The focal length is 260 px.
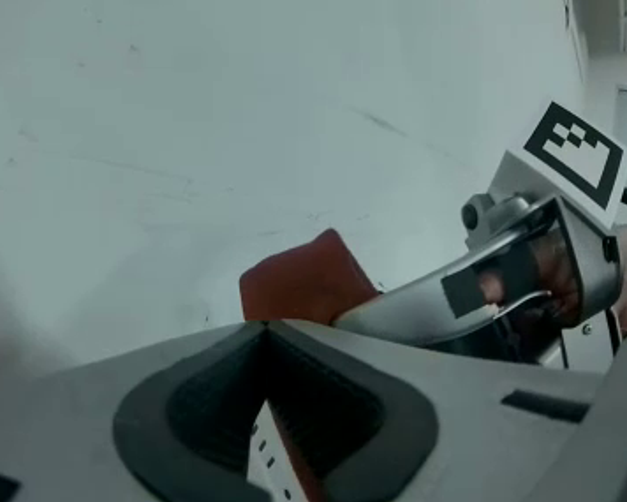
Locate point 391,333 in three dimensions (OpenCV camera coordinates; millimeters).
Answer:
(38, 40, 131)

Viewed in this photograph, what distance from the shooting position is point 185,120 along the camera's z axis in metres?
0.199

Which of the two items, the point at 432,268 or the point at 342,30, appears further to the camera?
the point at 432,268

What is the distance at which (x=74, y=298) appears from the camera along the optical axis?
0.211 meters

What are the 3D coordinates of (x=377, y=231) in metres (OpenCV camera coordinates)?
(0.101, -0.029, 0.422)

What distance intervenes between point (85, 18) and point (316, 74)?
0.232m

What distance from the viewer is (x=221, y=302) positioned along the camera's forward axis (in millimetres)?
312

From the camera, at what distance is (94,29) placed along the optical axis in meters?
0.118

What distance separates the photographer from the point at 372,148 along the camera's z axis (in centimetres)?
34.1

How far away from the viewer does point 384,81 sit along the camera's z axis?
0.998 feet

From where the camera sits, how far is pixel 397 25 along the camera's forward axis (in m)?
0.277

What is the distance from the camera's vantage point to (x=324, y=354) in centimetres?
8.5

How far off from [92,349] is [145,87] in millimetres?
297

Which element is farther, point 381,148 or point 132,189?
point 381,148

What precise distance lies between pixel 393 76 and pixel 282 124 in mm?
183

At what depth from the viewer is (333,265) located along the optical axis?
15.3 cm

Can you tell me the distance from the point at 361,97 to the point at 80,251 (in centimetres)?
35.8

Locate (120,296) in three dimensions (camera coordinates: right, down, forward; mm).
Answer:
(-198, 57, 239)

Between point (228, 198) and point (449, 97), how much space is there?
0.410m

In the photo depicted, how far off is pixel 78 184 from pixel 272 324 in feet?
0.693

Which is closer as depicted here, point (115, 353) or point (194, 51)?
point (194, 51)

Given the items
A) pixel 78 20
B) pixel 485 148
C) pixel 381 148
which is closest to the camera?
pixel 78 20

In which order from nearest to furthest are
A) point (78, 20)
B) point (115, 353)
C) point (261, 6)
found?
point (78, 20)
point (261, 6)
point (115, 353)
